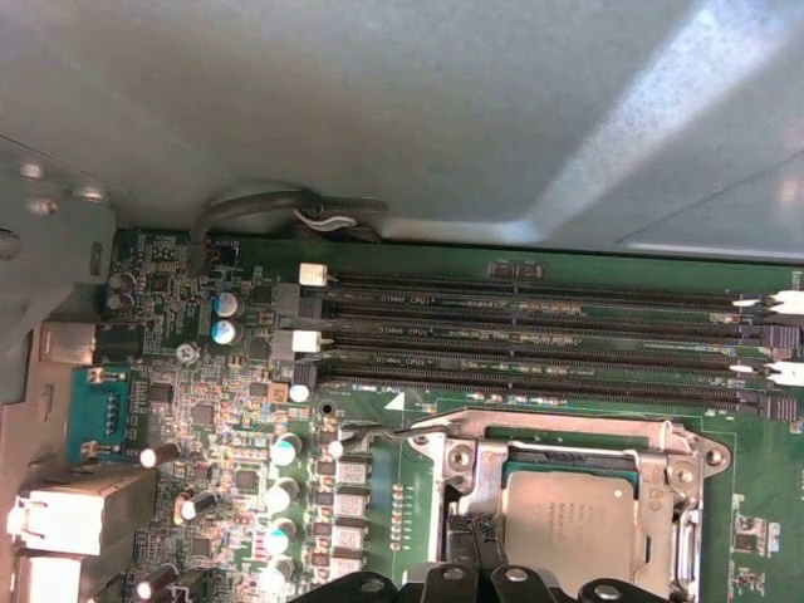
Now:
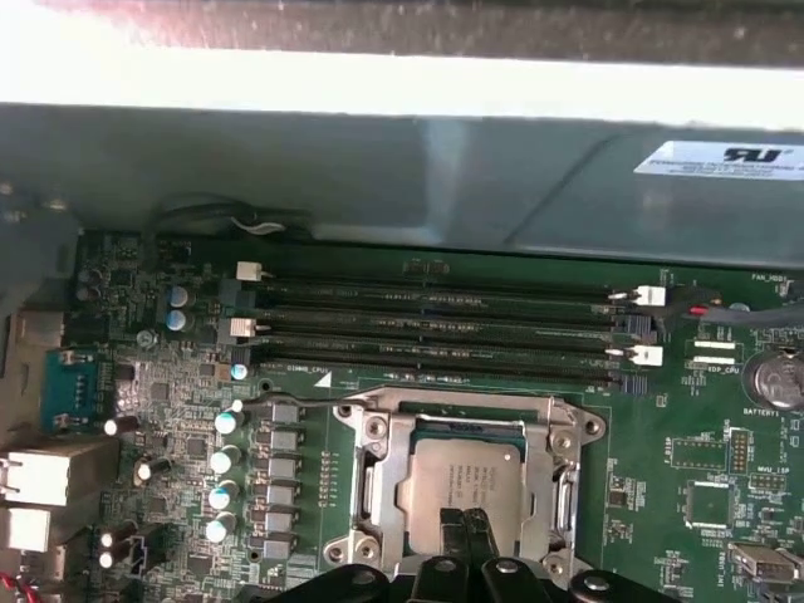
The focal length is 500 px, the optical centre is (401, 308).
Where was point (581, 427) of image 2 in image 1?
[702, 458]
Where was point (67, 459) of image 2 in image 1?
[100, 498]
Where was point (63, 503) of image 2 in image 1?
[96, 551]
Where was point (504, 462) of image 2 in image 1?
[614, 499]
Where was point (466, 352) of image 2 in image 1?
[563, 369]
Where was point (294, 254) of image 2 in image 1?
[360, 254]
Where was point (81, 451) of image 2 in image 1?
[115, 488]
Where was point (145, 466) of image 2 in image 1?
[189, 504]
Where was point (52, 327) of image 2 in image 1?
[80, 341]
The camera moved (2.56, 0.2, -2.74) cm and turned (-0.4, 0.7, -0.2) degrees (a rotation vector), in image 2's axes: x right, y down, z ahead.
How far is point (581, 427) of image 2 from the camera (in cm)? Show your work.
Same point in image 1: (702, 458)
Lens distortion: small
Corrected for the turn = (702, 458) rotated by (0.4, -0.7, 0.2) degrees = (693, 454)
Disparity in x = 693 − 581 = 112 px
Pixels from centre = 693 − 401 = 292 px
Depth = (focal length × move right − pixels from centre × move ahead) / disparity = (500 × 2.56 − 292 × (-2.74)) / 112 = (1280 − (-800.08)) / 112 = 2080.08 / 112 = 18.6 cm
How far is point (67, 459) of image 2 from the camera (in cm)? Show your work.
Same point in image 1: (100, 498)
Lens distortion: small
Corrected for the turn = (100, 498) rotated by (0.4, -0.7, 0.2) degrees = (92, 494)
Disparity in y = 494 − 459 = 35 px
Pixels from centre = 494 − 308 = 186 px
Depth = (focal length × move down − pixels from centre × move ahead) / disparity = (500 × 0.2 − 186 × (-2.74)) / 35 = (100 − (-509.64)) / 35 = 609.64 / 35 = 17.4 cm
